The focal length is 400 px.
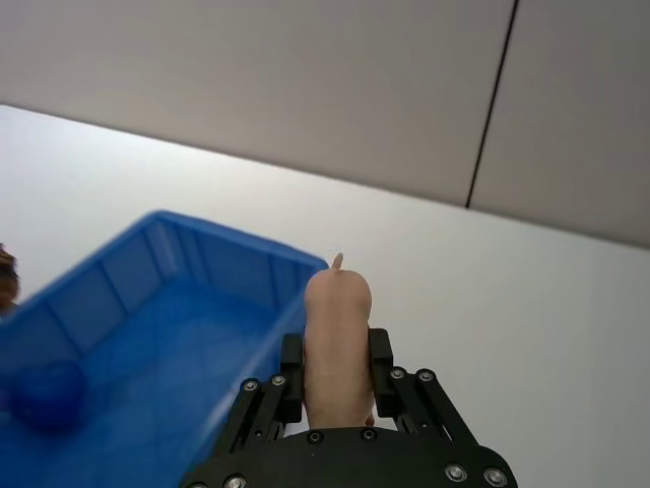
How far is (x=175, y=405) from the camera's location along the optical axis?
28.8cm

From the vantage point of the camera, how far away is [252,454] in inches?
4.24

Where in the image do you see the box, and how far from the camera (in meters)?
(203, 225), 0.340 meters

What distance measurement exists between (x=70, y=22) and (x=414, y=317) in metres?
0.640

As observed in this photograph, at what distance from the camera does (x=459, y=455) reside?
0.341 feet

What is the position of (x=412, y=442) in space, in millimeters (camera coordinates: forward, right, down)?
(108, 24, 54)

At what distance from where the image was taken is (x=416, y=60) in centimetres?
41.0

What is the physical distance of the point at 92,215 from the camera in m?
0.489

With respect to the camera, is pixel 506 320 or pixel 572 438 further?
pixel 506 320

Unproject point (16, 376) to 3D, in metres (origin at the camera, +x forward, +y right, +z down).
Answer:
(0.262, -0.202, 0.087)

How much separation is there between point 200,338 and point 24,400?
121 millimetres

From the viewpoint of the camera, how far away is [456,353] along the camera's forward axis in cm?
32.0

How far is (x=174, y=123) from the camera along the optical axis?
613mm

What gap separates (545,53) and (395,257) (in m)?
0.232

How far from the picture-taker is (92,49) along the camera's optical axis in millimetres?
595

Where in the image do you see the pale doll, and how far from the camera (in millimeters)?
(339, 304), 169 millimeters

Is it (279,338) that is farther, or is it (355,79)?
(355,79)

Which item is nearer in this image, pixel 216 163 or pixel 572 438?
pixel 572 438

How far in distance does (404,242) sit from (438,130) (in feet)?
0.432
